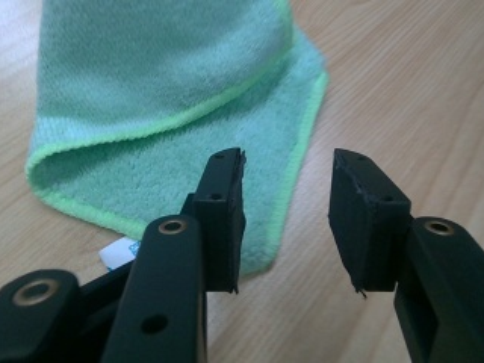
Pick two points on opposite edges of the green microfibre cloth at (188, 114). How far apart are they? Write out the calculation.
True size ≈ 12.2 cm
Endpoints: (38, 70), (305, 149)
Apparent size = sqrt((305 - 38)^2 + (149 - 70)^2) = 278 px
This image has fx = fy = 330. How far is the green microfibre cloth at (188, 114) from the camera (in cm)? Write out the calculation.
Depth = focal length * true size / apparent size = 330 * 12.2 / 278 = 14.5 cm
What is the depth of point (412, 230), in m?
0.073
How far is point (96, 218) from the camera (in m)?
0.136
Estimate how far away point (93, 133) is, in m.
0.144
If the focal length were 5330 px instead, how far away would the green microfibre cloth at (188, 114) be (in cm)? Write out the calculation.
Depth = focal length * true size / apparent size = 5330 * 12.2 / 278 = 233.9 cm
